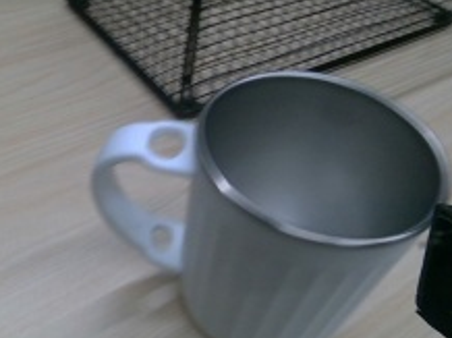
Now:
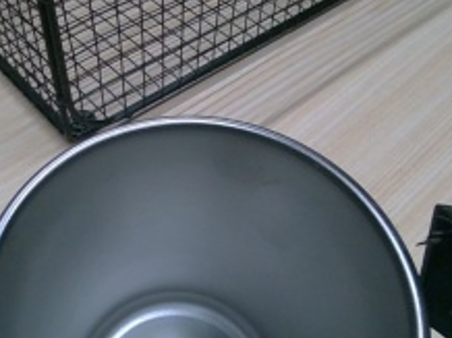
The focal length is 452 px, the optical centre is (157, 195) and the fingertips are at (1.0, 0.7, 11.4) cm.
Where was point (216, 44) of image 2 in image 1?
[302, 60]
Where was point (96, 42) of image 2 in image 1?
[217, 44]
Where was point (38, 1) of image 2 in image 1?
[193, 4]
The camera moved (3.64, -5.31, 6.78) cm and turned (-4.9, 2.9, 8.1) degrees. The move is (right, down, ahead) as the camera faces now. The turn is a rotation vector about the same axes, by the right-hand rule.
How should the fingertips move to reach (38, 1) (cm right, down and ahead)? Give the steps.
Same point in image 1: (193, 4)
Lens distortion: small
Without the rotation = (193, 4) rotated by (4.9, -2.9, -8.1) degrees = (140, -45)
Shift in x = 140 - 38 = 102 px
Pixels from centre = 140 - 157 = -17 px
Depth = (focal length · move right - pixels from centre · move ahead) / shift = (452 · 3.64 - (-17) · 6.78) / 102 = (1645.28 - (-115.26)) / 102 = 1760.54 / 102 = 17.3 cm
Right of the camera = (x - centre x) · depth / focal length = (38 - 157) · 17.3 / 452 = -4.6 cm
Down from the camera = (y - centre y) · depth / focal length = (1 - 195) · 17.3 / 452 = -7.4 cm
Offset = (right, down, depth) - fingertips = (-4.6, -7.4, 17.3) - (1.0, 0.7, 11.4) = (-5.6, -8.1, 5.9) cm
Between the fingers? no
